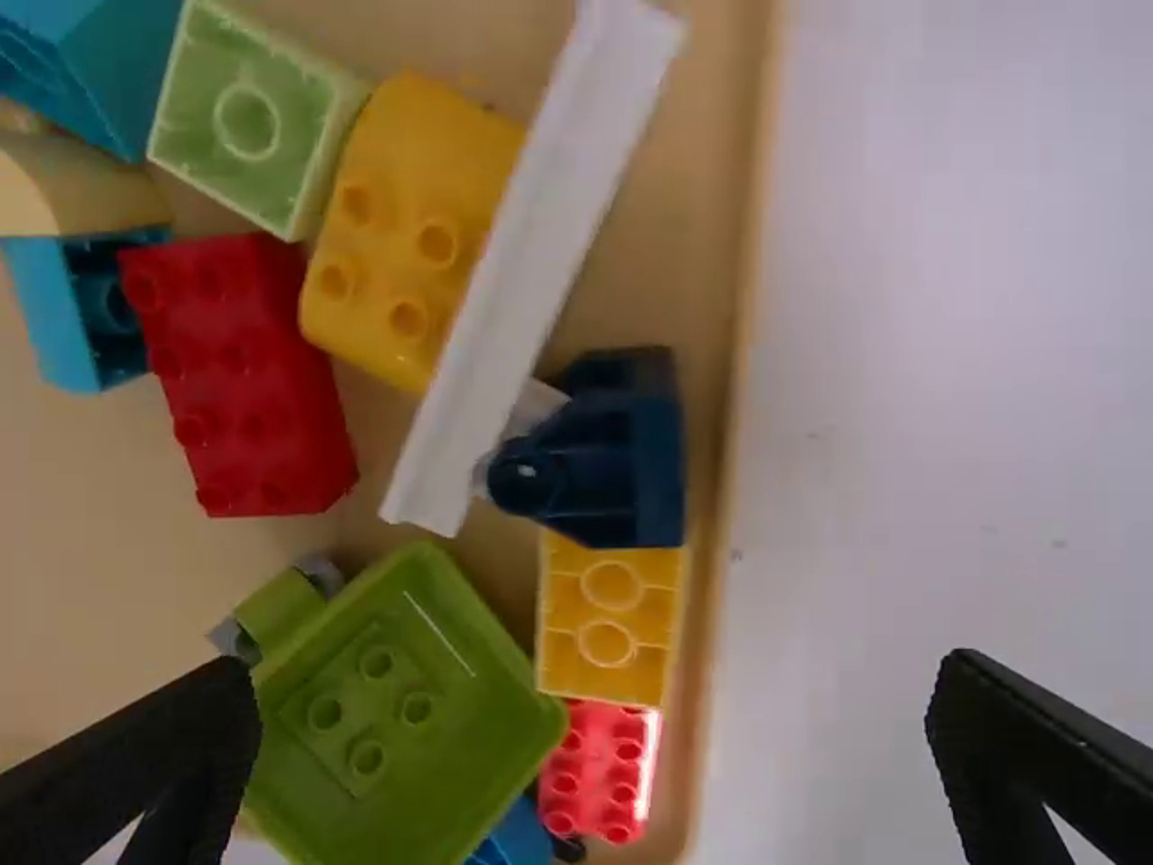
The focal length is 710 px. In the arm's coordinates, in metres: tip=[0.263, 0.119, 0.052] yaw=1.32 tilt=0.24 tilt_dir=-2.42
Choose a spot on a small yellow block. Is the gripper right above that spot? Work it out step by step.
Small yellow block: pixel (611, 622)
Going straight down, the gripper lands at: (641, 540)
Offset right in the picture ≈ -0.008 m
Offset up in the picture ≈ -0.027 m
Picture right, in the arm's axes = (cos(yaw), sin(yaw)) = (cos(1.32), sin(1.32)) = (0.248, 0.969)
Picture up, in the arm's axes = (-sin(yaw), cos(yaw)) = (-0.969, 0.248)
Move = offset right × picture right + offset up × picture up = -0.008 × (0.248, 0.969) + (-0.027) × (-0.969, 0.248) = (0.024, -0.014) m
New position = tip + move = (0.263, 0.119) + (0.024, -0.014) = (0.287, 0.105) m
Distance to move = √(0.024² + (-0.014)²) = 0.028 m
Lined up (within 0.02 m)? 0.028 ≥ 0.02, so no
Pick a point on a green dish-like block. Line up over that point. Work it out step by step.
Green dish-like block: pixel (397, 703)
Going straight down, the gripper lands at: (641, 540)
Offset right in the picture ≈ -0.058 m
Offset up in the picture ≈ -0.050 m
Picture right, in the arm's axes = (cos(yaw), sin(yaw)) = (cos(1.32), sin(1.32)) = (0.248, 0.969)
Picture up, in the arm's axes = (-sin(yaw), cos(yaw)) = (-0.969, 0.248)
Move = offset right × picture right + offset up × picture up = -0.058 × (0.248, 0.969) + (-0.050) × (-0.969, 0.248) = (0.034, -0.069) m
New position = tip + move = (0.263, 0.119) + (0.034, -0.069) = (0.297, 0.050) m
Distance to move = √(0.034² + (-0.069)²) = 0.077 m
Lined up before moving (within 0.02 m)? 0.077 ≥ 0.02, so no
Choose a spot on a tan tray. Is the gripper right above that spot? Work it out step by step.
Tan tray: pixel (90, 579)
Going straight down, the gripper lands at: (641, 540)
Offset right in the picture ≈ -0.174 m
Offset up in the picture ≈ -0.045 m
Picture right, in the arm's axes = (cos(yaw), sin(yaw)) = (cos(1.32), sin(1.32)) = (0.248, 0.969)
Picture up, in the arm's axes = (-sin(yaw), cos(yaw)) = (-0.969, 0.248)
Move = offset right × picture right + offset up × picture up = -0.174 × (0.248, 0.969) + (-0.045) × (-0.969, 0.248) = (0.000, -0.180) m
New position = tip + move = (0.263, 0.119) + (0.000, -0.180) = (0.263, -0.061) m
Distance to move = √(0.000² + (-0.180)²) = 0.180 m
Lined up (within 0.02 m)? 0.180 ≥ 0.02, so no
